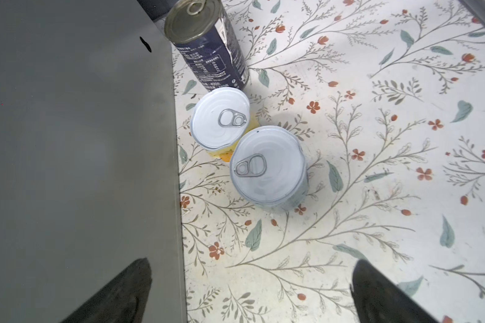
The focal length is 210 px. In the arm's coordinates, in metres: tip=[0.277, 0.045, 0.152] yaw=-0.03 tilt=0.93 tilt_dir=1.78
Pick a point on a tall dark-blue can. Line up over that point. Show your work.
Tall dark-blue can: at (209, 44)
Going straight down, the gripper lands at: (289, 260)
Error right in the picture ~ -0.061 m
Error up in the picture ~ 0.210 m
Picture right, in the arm's axes = (cos(yaw), sin(yaw)) = (cos(-0.03), sin(-0.03)) = (1.000, -0.030)
Picture up, in the arm's axes = (-sin(yaw), cos(yaw)) = (0.030, 1.000)
Move = error right * picture right + error up * picture up = -0.061 * (1.000, -0.030) + 0.210 * (0.030, 1.000) = (-0.055, 0.212) m
Target = tip + move = (0.277, 0.045) + (-0.055, 0.212) = (0.222, 0.257) m
Distance to move = sqrt((-0.055)**2 + 0.212**2) = 0.219 m
Lined up before moving (within 0.02 m)? 0.219 >= 0.02, so no
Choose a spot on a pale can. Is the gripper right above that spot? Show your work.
Pale can: at (266, 168)
Going straight down, the gripper lands at: (289, 260)
Error right in the picture ~ -0.007 m
Error up in the picture ~ 0.076 m
Picture right, in the arm's axes = (cos(yaw), sin(yaw)) = (cos(-0.03), sin(-0.03)) = (1.000, -0.030)
Picture up, in the arm's axes = (-sin(yaw), cos(yaw)) = (0.030, 1.000)
Move = error right * picture right + error up * picture up = -0.007 * (1.000, -0.030) + 0.076 * (0.030, 1.000) = (-0.005, 0.076) m
Target = tip + move = (0.277, 0.045) + (-0.005, 0.076) = (0.272, 0.121) m
Distance to move = sqrt((-0.005)**2 + 0.076**2) = 0.076 m
Lined up (within 0.02 m)? 0.076 >= 0.02, so no
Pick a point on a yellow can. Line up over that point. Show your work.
Yellow can: at (219, 119)
Going straight down, the gripper lands at: (289, 260)
Error right in the picture ~ -0.060 m
Error up in the picture ~ 0.137 m
Picture right, in the arm's axes = (cos(yaw), sin(yaw)) = (cos(-0.03), sin(-0.03)) = (1.000, -0.030)
Picture up, in the arm's axes = (-sin(yaw), cos(yaw)) = (0.030, 1.000)
Move = error right * picture right + error up * picture up = -0.060 * (1.000, -0.030) + 0.137 * (0.030, 1.000) = (-0.056, 0.139) m
Target = tip + move = (0.277, 0.045) + (-0.056, 0.139) = (0.221, 0.184) m
Distance to move = sqrt((-0.056)**2 + 0.139**2) = 0.150 m
Lined up before moving (within 0.02 m)? 0.150 >= 0.02, so no
